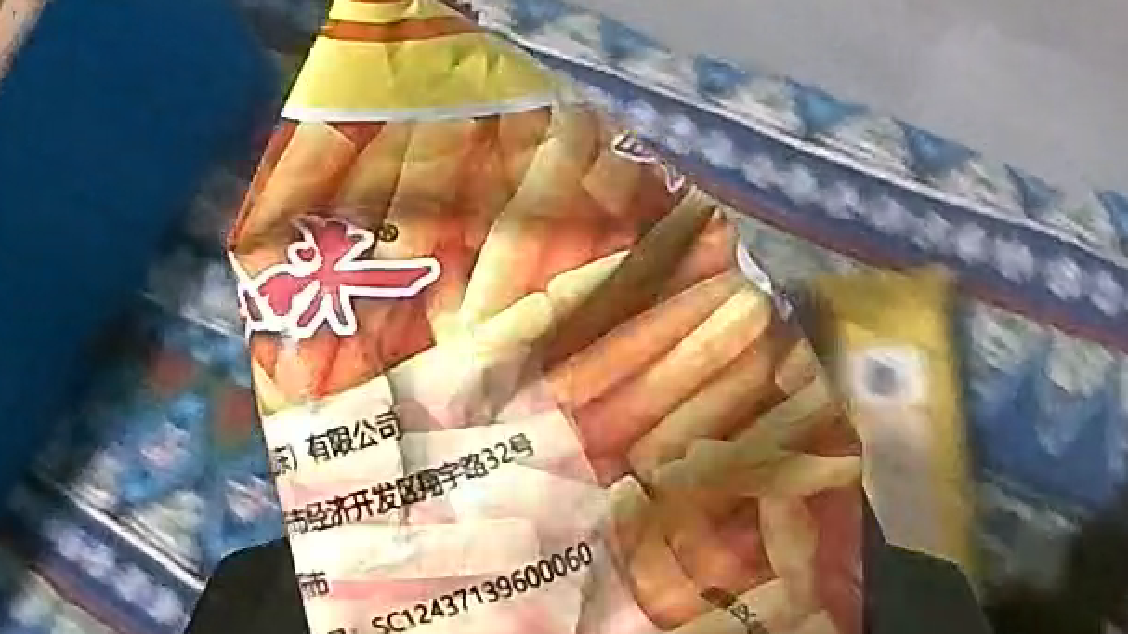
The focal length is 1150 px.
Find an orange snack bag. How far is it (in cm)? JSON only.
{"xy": [569, 476], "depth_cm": 8.4}
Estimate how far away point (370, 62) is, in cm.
9.1
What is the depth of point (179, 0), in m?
0.348
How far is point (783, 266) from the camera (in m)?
0.344
